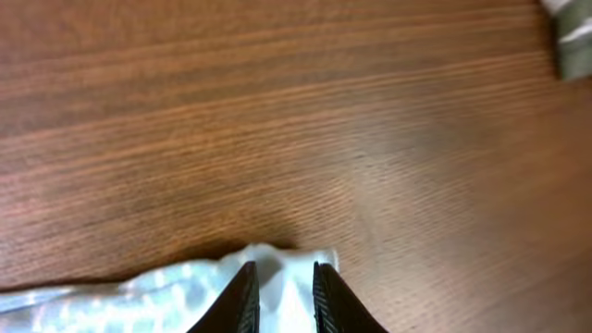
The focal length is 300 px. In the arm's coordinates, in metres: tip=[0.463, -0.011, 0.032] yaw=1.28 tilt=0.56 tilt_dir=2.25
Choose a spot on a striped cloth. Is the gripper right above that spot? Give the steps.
Striped cloth: at (576, 65)
Spot straight below the gripper: (264, 247)
Error right in the picture ~ 0.190 m
Error up in the picture ~ 0.099 m
Picture right, in the arm's axes = (cos(yaw), sin(yaw)) = (cos(1.28), sin(1.28)) = (0.287, 0.958)
Picture up, in the arm's axes = (-sin(yaw), cos(yaw)) = (-0.958, 0.287)
Move = error right * picture right + error up * picture up = 0.190 * (0.287, 0.958) + 0.099 * (-0.958, 0.287) = (-0.040, 0.210) m
Goal = tip + move = (0.463, -0.011) + (-0.040, 0.210) = (0.423, 0.199) m
Length of the move = sqrt((-0.040)**2 + 0.210**2) = 0.214 m
Lined up (within 0.02 m)? 0.214 >= 0.02, so no
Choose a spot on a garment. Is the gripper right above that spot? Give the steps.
Garment: at (159, 302)
Spot straight below the gripper: (264, 247)
Error right in the picture ~ -0.042 m
Error up in the picture ~ -0.018 m
Picture right, in the arm's axes = (cos(yaw), sin(yaw)) = (cos(1.28), sin(1.28)) = (0.287, 0.958)
Picture up, in the arm's axes = (-sin(yaw), cos(yaw)) = (-0.958, 0.287)
Move = error right * picture right + error up * picture up = -0.042 * (0.287, 0.958) + (-0.018) * (-0.958, 0.287) = (0.005, -0.045) m
Goal = tip + move = (0.463, -0.011) + (0.005, -0.045) = (0.468, -0.056) m
Length of the move = sqrt(0.005**2 + (-0.045)**2) = 0.045 m
Lined up (within 0.02 m)? 0.045 >= 0.02, so no
